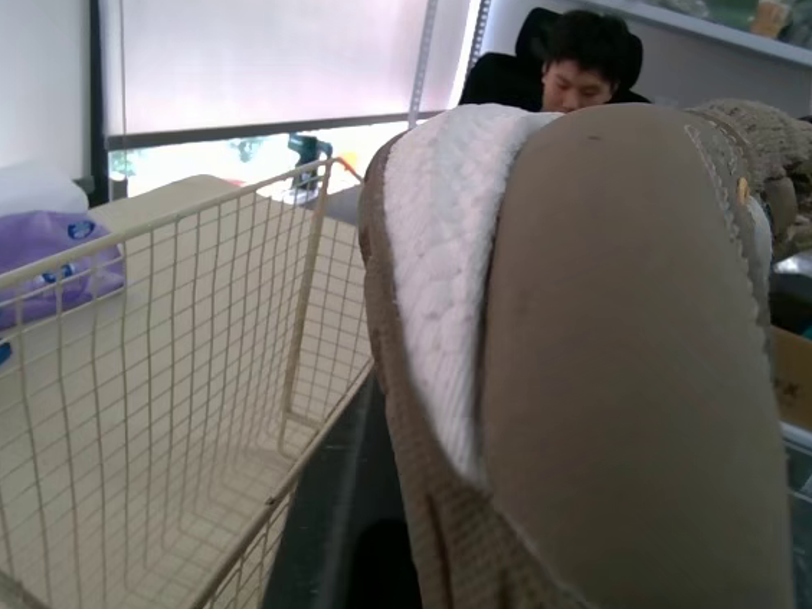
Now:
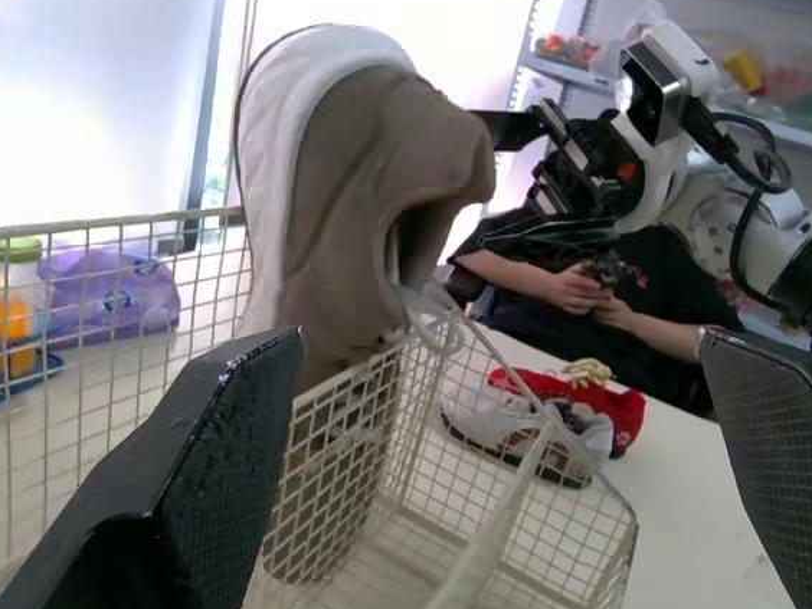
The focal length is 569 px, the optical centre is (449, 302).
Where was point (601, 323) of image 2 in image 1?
hidden
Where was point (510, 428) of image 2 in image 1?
hidden
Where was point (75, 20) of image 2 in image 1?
out of view
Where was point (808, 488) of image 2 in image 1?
on the gripper
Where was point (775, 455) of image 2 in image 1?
on the gripper
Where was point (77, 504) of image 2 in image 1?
on the gripper
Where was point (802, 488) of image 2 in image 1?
on the gripper
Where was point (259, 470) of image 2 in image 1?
on the gripper
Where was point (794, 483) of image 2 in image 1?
on the gripper
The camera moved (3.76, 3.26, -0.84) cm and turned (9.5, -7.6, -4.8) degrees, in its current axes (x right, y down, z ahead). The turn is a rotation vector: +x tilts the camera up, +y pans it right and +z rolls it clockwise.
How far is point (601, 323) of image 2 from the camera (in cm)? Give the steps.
In image 1: hidden, so can't triangulate
Depth by eye ≈ 107.1 cm
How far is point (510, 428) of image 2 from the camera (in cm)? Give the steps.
In image 1: hidden, so can't triangulate
Depth by eye ≈ 52.0 cm
